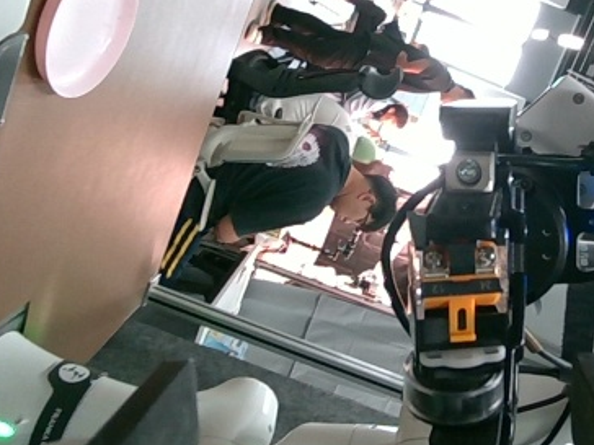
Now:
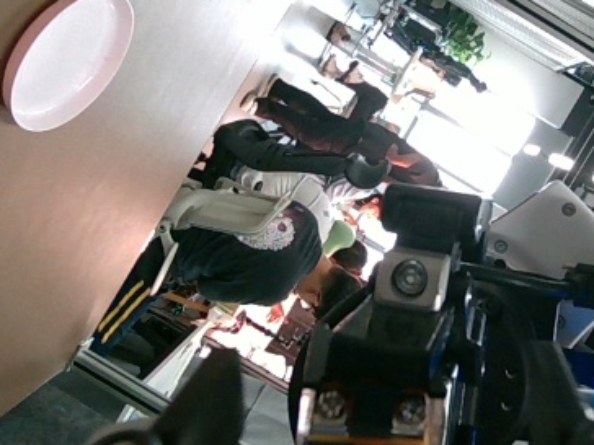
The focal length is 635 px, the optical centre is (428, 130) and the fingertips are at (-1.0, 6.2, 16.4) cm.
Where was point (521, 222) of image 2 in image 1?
[540, 115]
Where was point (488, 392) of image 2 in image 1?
[531, 247]
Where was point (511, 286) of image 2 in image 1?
[539, 166]
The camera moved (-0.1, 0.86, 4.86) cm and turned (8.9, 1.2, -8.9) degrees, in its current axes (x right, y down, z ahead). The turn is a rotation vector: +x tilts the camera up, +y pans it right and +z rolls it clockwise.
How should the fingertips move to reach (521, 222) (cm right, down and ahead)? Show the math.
Same point in image 1: (540, 115)
Lens distortion: small
Corrected for the turn = (540, 115) rotated by (-8.9, -1.2, 8.9) degrees = (521, 230)
Shift in y = 230 - 222 = 8 px, too small to triangulate
Depth: about 29.6 cm
Right of the camera = (x - centre x) * depth / focal length = (521 - 428) * 29.6 / 635 = 4.3 cm
Down from the camera = (y - centre y) * depth / focal length = (222 - 130) * 29.6 / 635 = 4.3 cm
Offset = (right, down, depth) - fingertips = (4.3, 4.3, 29.6) - (-1.0, 6.2, 16.4) = (5.3, -1.9, 13.2) cm
Would the fingertips close on that exact spot? no
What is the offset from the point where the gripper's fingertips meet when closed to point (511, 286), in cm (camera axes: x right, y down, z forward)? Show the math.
Same point in image 1: (539, 166)
Lens distortion: small
Corrected for the turn = (539, 166) rotated by (-8.9, -1.2, 8.9) degrees = (513, 282)
Shift in y = 282 - 286 = -4 px, too small to triangulate
Depth: about 24.8 cm
Right of the camera = (x - centre x) * depth / focal length = (511 - 428) * 24.8 / 635 = 3.2 cm
Down from the camera = (y - centre y) * depth / focal length = (286 - 130) * 24.8 / 635 = 6.1 cm
Offset = (right, down, depth) - fingertips = (3.2, 6.1, 24.8) - (-1.0, 6.2, 16.4) = (4.2, -0.1, 8.4) cm
Would the fingertips close on that exact spot? no
